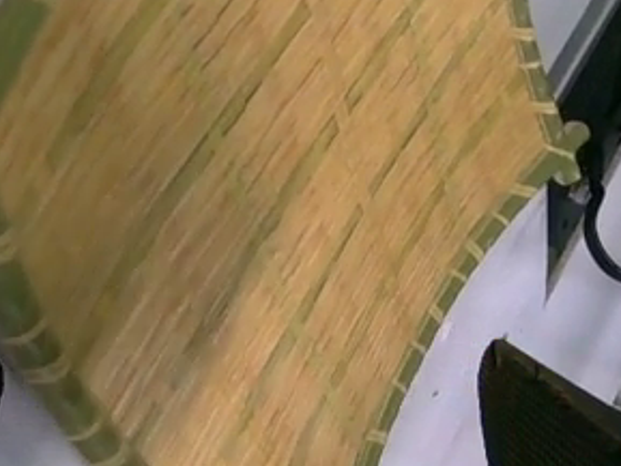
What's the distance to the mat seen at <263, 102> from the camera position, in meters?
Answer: 0.18
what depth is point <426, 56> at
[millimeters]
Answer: 245
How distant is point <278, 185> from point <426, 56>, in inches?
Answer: 3
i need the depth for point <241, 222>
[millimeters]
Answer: 190
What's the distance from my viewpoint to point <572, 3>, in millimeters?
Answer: 352
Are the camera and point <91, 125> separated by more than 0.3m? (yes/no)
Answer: No
